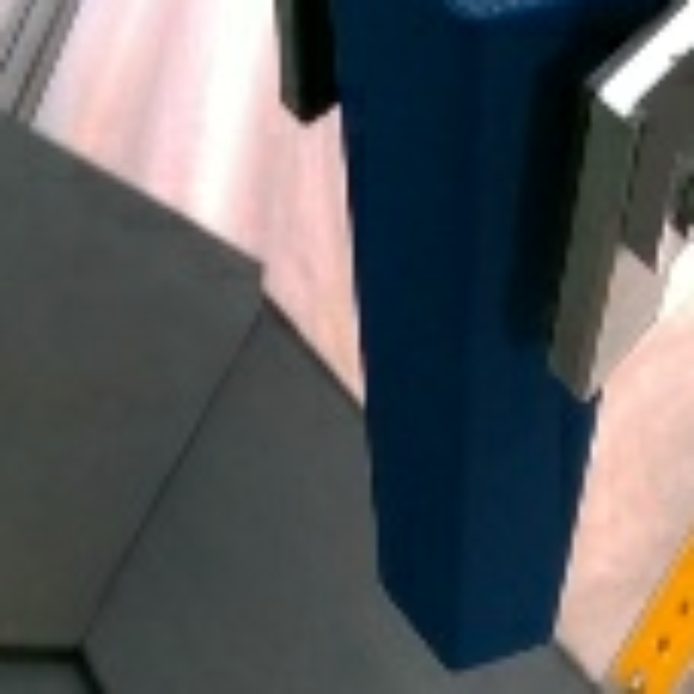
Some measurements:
Prompt: At what distance from the camera does point x=404, y=313 appear? [centimeters] Number only.
Response: 16.0

Prompt: In this photo, does point x=319, y=587 lie less than 100 cm from the point the shot was taken from? (yes/no)
Response: Yes

Prompt: As seen in the photo, which lies farther from the camera: point x=392, y=654 or point x=471, y=435?
Response: point x=392, y=654

Prompt: quick q: point x=380, y=216 under 20 cm from the cam? (yes/no)
Response: Yes

